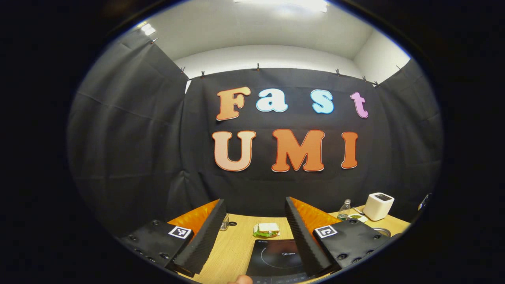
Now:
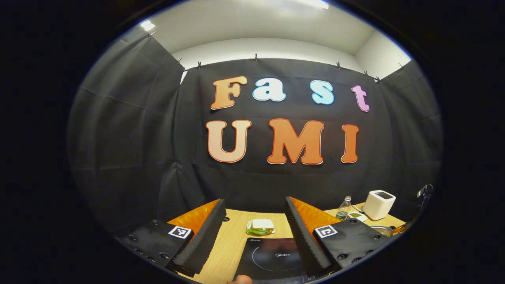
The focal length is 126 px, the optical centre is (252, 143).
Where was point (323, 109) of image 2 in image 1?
[323, 118]
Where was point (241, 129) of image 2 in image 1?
[246, 140]
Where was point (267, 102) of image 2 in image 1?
[270, 113]
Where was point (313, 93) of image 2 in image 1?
[314, 102]
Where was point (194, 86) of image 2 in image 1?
[199, 97]
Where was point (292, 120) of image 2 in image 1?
[294, 130]
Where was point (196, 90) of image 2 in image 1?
[201, 100]
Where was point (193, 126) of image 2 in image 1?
[200, 136]
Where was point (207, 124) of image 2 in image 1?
[213, 135]
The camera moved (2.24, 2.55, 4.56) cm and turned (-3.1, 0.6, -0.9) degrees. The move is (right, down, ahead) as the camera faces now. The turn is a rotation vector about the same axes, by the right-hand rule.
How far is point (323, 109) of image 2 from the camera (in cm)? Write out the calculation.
Same point in image 1: (323, 118)
Lens distortion: too large to triangulate
Depth by eye ≈ 73.7 cm
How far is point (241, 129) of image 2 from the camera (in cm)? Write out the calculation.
Same point in image 1: (246, 140)
Lens distortion: small
Without the rotation = (246, 140) rotated by (3.1, -0.6, 0.9) degrees = (245, 133)
Parallax in x = 245 − 241 = 4 px, too small to triangulate
Depth by eye ≈ 79.0 cm
